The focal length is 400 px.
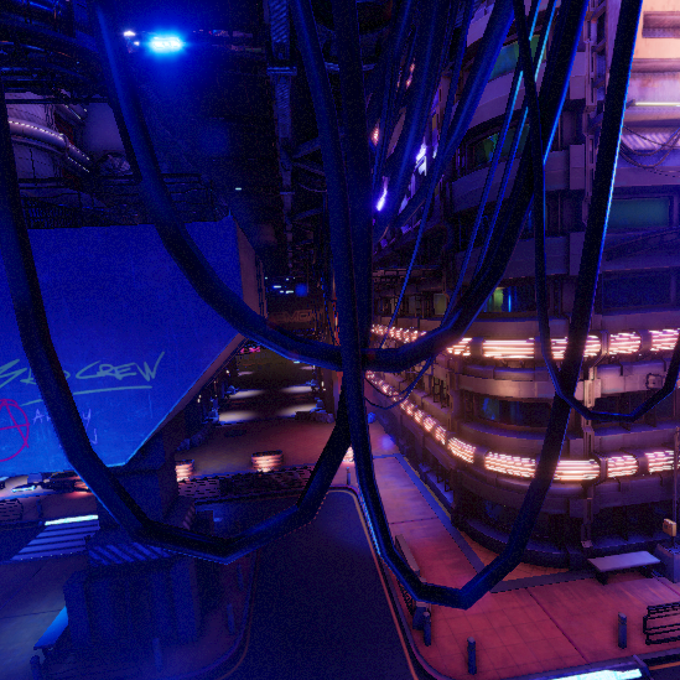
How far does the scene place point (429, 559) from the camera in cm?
1685

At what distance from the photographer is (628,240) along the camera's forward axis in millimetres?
13672

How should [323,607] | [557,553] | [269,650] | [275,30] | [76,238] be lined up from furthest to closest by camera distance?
[557,553] > [323,607] > [269,650] > [76,238] > [275,30]

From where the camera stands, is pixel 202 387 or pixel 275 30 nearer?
pixel 275 30

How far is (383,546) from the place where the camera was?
156 centimetres

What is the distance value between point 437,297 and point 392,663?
53.8ft

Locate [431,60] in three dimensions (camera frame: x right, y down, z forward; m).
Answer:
(0.67, -2.05, 3.00)

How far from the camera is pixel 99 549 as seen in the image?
1328 centimetres

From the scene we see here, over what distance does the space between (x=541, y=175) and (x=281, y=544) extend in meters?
20.7

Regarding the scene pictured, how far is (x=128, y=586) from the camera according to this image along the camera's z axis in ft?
41.9

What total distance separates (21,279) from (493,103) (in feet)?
57.9

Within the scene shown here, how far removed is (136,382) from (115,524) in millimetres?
6778

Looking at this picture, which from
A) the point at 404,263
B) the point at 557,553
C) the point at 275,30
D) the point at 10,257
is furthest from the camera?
the point at 404,263

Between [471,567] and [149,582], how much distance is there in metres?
12.4

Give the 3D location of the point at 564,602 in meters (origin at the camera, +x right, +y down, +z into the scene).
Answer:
(8.08, 9.48, 13.95)

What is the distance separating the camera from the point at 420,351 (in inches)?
62.6

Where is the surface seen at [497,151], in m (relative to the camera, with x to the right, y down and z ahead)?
(0.87, -1.04, 2.25)

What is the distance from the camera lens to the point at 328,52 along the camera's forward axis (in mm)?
4902

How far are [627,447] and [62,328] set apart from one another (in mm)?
19710

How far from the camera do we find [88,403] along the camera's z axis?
33.2 feet

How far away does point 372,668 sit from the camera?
12.0m

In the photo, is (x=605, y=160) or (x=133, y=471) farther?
(x=133, y=471)

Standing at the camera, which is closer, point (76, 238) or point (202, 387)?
point (76, 238)
